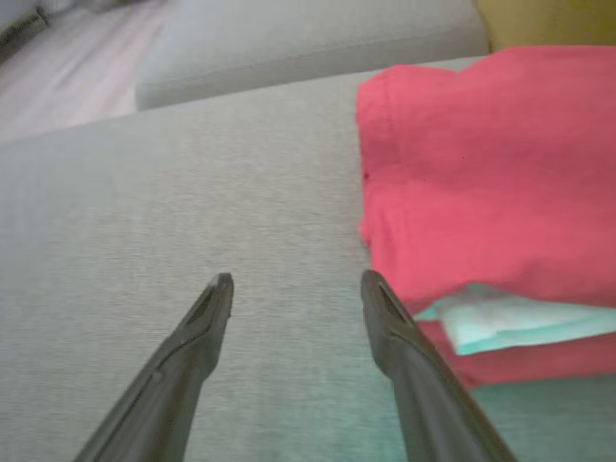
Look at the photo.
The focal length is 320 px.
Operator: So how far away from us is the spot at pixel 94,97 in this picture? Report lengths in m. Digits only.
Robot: 1.316
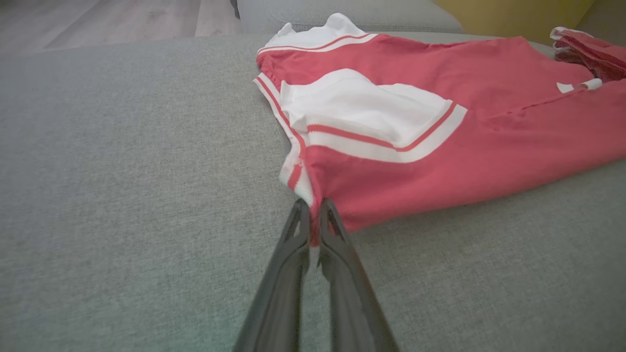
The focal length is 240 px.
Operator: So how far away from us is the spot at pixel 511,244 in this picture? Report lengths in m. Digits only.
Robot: 0.148
